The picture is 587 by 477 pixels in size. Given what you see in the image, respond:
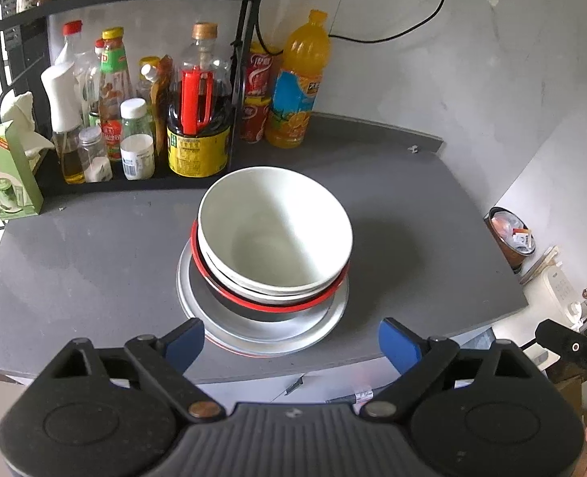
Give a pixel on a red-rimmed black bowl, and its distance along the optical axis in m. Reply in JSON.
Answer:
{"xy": [256, 302], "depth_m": 0.276}

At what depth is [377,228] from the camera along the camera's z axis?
526 millimetres

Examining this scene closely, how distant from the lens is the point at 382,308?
1.389 feet

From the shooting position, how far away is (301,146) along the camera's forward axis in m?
0.63

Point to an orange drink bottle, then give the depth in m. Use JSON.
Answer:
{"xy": [296, 82], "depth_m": 0.490}

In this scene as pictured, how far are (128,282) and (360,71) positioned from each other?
606 mm

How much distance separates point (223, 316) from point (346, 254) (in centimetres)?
14.5

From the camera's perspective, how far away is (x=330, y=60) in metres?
0.55

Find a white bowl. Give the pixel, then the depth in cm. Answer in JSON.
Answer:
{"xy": [276, 231], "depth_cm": 37.0}

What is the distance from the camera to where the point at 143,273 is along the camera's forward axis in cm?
36.8

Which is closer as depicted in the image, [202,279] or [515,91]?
[202,279]

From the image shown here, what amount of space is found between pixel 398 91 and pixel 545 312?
2.285ft

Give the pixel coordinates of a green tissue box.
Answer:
(6, 175)

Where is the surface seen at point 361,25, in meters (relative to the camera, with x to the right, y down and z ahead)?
(0.138, -0.435, 0.489)

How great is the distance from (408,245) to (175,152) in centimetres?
42.8

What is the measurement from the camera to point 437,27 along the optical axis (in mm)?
494

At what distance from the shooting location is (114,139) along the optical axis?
41.7cm

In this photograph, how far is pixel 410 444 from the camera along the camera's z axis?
47 mm

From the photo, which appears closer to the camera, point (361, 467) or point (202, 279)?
point (361, 467)

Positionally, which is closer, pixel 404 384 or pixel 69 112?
pixel 404 384

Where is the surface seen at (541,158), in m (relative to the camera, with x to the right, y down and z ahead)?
(0.998, -0.336, 0.871)
